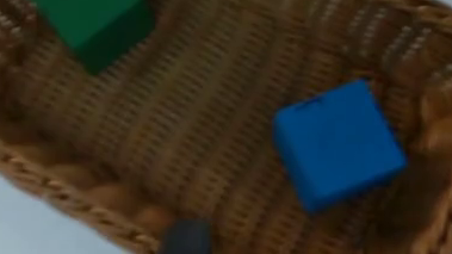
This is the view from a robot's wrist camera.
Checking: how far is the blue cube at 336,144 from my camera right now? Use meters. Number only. 0.366
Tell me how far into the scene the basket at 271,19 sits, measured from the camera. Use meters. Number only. 0.445
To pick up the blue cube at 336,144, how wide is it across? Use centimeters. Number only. 5.8
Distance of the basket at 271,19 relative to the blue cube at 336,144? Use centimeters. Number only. 10.7
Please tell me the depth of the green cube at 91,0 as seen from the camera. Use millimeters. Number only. 400
